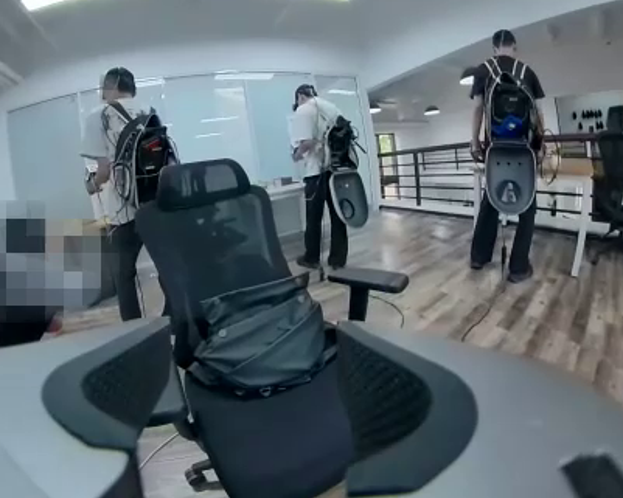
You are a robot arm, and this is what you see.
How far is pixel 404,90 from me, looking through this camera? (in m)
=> Approximately 3.72 metres
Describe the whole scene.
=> A black office chair with a dark bag on its seat stands in the foreground, with the gripper's dark jaws at the bottom edge. Behind it, three people with backpacks and trailing cables stand facing away on a wood-look floor. There are glass-like panels along the back wall, a dark railing towards the right, and a blurred-out patch on the left.
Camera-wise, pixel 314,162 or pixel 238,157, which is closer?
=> Pixel 314,162
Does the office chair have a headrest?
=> Yes, it does.
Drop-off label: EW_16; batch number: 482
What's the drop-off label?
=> EW_16
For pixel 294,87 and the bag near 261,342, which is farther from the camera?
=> Pixel 294,87
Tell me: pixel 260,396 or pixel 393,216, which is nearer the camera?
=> Pixel 260,396
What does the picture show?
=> An office with a black mesh chair holding a dark bag in front, and three people wearing backpacks standing behind it.
